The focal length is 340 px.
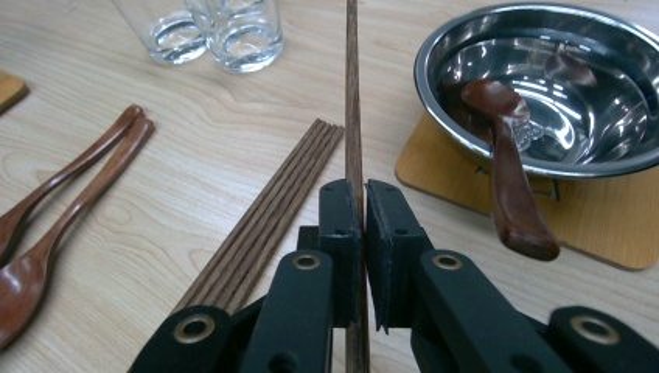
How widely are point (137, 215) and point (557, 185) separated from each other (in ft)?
0.853

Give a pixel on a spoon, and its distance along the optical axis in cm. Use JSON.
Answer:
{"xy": [504, 170], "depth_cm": 12.9}

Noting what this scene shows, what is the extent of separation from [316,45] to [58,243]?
242 mm

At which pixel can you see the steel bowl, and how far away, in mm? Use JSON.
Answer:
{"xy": [544, 86], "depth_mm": 221}

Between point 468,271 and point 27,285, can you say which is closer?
point 468,271

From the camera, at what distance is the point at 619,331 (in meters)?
0.053

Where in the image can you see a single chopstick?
[352, 94]

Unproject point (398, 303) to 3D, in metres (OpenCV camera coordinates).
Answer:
(0.016, 0.027, 0.077)

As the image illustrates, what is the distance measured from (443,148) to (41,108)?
0.341 meters

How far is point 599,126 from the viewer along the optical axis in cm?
19.8

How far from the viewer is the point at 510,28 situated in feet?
0.715

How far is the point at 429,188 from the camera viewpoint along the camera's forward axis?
0.203 m

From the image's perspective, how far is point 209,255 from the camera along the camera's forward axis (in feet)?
0.656

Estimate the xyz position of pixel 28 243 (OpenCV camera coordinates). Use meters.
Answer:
(-0.195, 0.037, 0.218)

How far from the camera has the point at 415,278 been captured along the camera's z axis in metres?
0.073

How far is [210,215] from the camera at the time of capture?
21.5cm

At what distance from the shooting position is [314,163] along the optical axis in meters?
0.223

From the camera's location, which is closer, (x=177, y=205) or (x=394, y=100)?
(x=177, y=205)

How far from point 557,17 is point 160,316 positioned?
0.294 meters

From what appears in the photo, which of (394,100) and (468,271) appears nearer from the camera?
(468,271)
